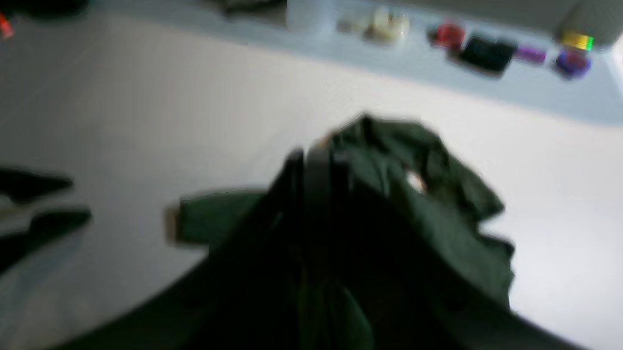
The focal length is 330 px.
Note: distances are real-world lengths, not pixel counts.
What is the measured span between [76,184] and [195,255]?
5.93 inches

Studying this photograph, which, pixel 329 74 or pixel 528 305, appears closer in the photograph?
pixel 528 305

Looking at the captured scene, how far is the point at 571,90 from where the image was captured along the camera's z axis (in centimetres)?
48.2

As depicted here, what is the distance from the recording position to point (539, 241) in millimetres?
351

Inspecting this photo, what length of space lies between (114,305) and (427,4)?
1.996 ft

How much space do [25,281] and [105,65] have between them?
0.931 ft

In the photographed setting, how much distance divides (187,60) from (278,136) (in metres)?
0.181

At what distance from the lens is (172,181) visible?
0.359 meters

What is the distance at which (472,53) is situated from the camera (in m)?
0.489

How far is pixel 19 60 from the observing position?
17.28 inches

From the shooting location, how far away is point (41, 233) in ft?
0.963

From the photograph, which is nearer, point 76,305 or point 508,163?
point 76,305

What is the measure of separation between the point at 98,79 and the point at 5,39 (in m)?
0.156

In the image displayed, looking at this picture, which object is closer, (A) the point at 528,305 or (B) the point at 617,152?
(A) the point at 528,305

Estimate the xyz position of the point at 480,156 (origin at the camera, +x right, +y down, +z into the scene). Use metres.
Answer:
(0.216, -0.023, 0.411)

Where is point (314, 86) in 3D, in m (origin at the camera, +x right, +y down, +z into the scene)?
(0.005, -0.122, 0.457)

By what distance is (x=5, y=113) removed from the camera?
15.40 inches

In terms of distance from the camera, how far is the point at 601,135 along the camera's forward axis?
43.6 cm

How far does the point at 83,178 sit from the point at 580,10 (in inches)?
28.89

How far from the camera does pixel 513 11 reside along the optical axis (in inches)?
20.92

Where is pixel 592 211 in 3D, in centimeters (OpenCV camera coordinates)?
(33.4, 4.3, 37.4)
